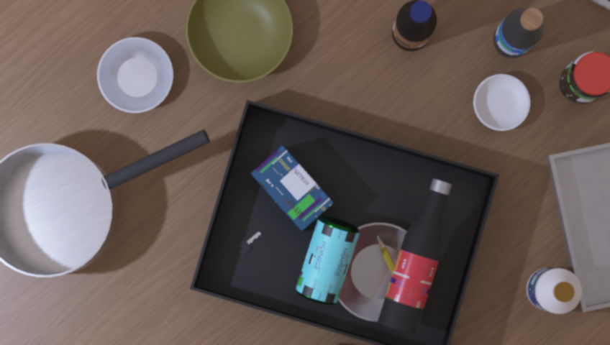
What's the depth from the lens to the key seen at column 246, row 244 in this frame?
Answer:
2.51 m
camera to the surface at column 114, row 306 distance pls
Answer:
2.51 m
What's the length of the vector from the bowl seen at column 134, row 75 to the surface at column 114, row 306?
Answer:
0.36 m
